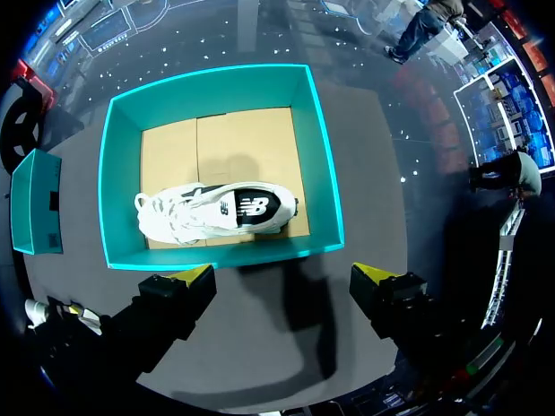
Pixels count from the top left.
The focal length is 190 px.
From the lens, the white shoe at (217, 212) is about 26.6 centimetres away.
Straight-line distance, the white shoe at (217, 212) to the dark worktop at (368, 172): 35.5 centimetres.
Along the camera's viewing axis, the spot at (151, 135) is 34.2 centimetres out.
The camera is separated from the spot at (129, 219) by 29.0 centimetres.
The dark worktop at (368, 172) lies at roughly 41.8 centimetres from the camera.
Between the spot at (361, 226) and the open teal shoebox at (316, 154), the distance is 22.0 centimetres.
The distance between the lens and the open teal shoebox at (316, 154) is 28.5 centimetres.
